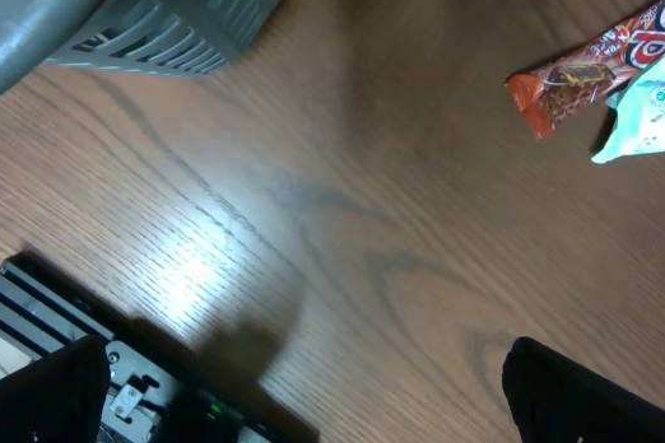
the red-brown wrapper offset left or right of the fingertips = 7.5 inches right.
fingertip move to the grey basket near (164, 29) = 1.9 inches left, then 2.6 inches up, then 3.4 inches forward.
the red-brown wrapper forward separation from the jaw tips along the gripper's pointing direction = 9.7 inches.
